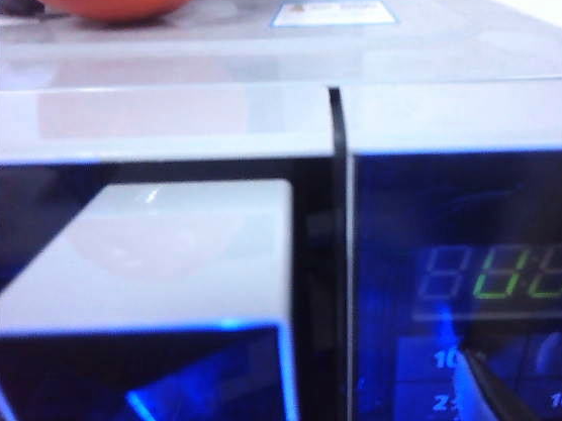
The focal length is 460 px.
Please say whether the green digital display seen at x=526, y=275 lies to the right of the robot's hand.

yes

